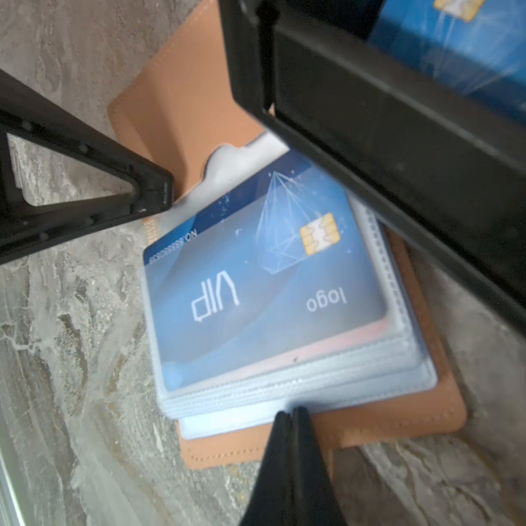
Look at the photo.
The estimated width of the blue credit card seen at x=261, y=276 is 5.4 cm.
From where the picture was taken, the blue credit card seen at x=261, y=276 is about 9.2 cm away.
